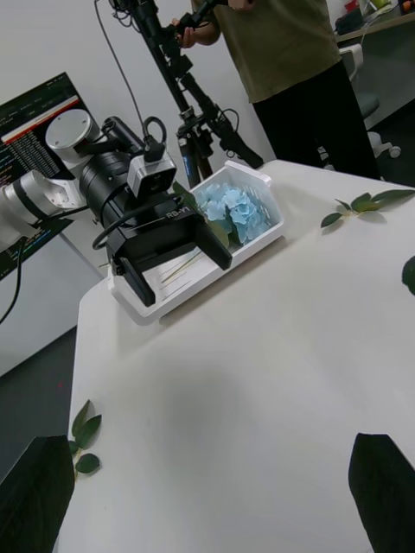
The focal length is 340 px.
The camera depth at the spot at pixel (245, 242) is 69 centimeters.
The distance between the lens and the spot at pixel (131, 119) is 212 centimeters.
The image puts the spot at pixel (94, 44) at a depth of 189 centimeters.
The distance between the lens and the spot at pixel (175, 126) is 220 centimeters.
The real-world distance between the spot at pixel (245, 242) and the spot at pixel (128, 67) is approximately 185 centimeters.
